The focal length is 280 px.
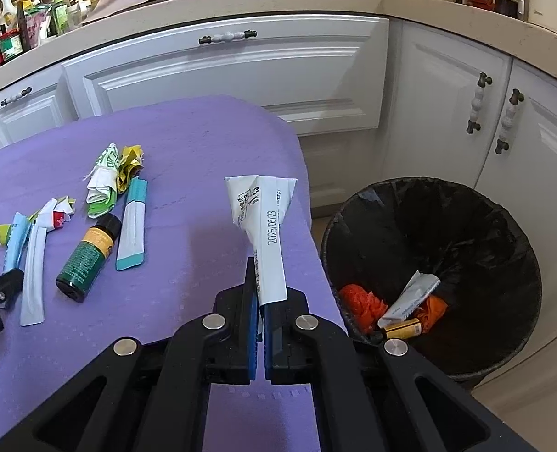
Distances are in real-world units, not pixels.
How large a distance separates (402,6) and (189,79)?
515 mm

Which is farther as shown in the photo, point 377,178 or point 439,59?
point 377,178

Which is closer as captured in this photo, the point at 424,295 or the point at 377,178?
the point at 424,295

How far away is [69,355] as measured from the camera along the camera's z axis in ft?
0.404

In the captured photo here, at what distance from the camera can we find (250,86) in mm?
575

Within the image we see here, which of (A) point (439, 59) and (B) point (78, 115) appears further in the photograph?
(B) point (78, 115)

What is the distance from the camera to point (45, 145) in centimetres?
32.0

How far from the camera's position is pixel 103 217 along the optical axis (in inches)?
7.23

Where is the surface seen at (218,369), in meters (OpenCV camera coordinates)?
(-0.015, 0.039, 0.068)

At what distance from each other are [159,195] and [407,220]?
320mm

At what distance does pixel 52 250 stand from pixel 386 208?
37.5 centimetres

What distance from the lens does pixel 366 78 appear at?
611mm

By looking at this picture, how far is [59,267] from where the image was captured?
168 mm

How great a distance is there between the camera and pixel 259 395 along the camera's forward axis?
0.117 m

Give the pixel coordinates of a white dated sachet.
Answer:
[263, 217]

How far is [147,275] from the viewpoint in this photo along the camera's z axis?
0.167m

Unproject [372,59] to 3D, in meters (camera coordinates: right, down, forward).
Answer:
(0.235, -0.396, 0.575)

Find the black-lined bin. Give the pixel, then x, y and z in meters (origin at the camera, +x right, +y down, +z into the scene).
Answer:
[491,240], at (0.288, 0.028, 0.304)

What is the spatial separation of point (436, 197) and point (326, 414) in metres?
0.376
